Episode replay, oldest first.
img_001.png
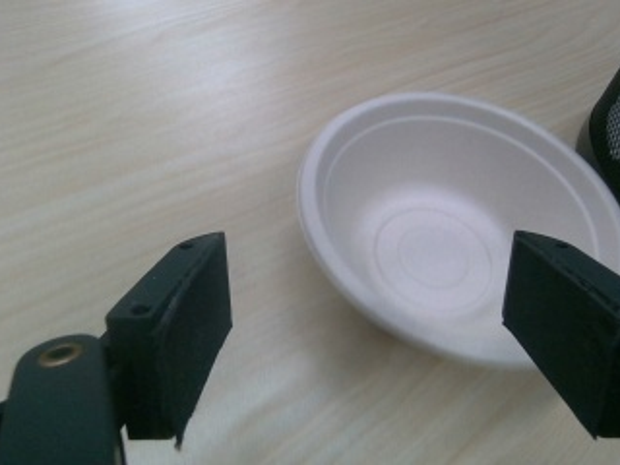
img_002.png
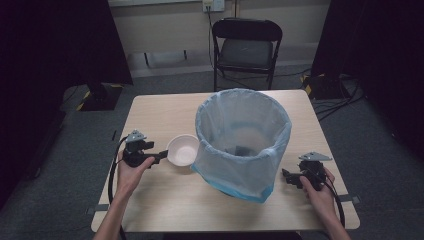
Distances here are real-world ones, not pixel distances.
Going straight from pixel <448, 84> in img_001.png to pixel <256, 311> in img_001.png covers 21.4 cm.
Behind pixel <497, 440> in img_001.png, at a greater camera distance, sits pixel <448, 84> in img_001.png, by 13.2 cm.
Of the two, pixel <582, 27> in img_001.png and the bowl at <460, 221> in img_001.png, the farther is pixel <582, 27> in img_001.png.
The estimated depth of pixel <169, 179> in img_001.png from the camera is 22.5 cm.
